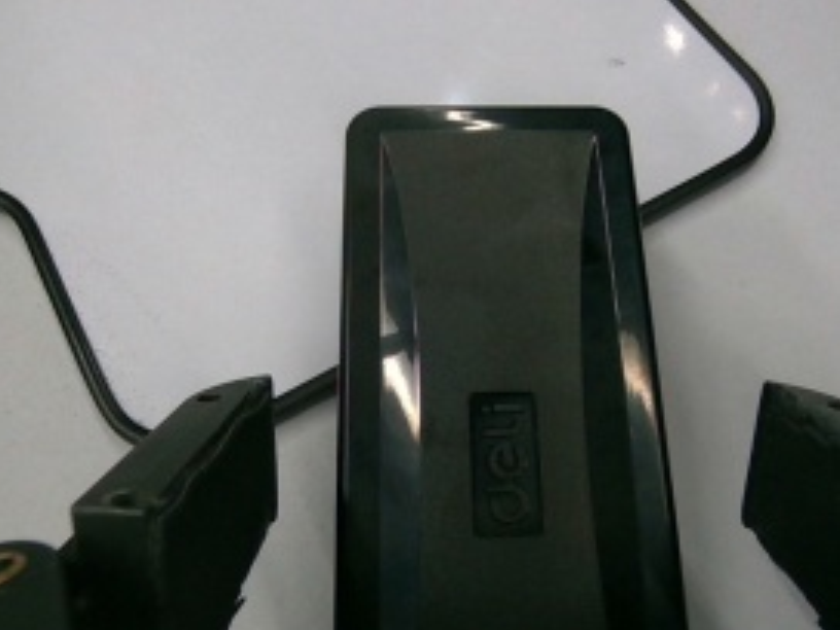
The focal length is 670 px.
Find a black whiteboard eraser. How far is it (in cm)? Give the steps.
Position in the image: (501, 415)
Edge pixels: (341, 423), (662, 423)
Size in pixels = 662 - 341 = 321 px
True size ~ 4.7 cm
Depth = focal length * true size / size in pixels = 670 * 4.7 / 321 = 9.8 cm
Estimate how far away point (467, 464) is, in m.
0.097
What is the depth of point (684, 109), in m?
0.153
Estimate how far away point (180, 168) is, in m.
0.149
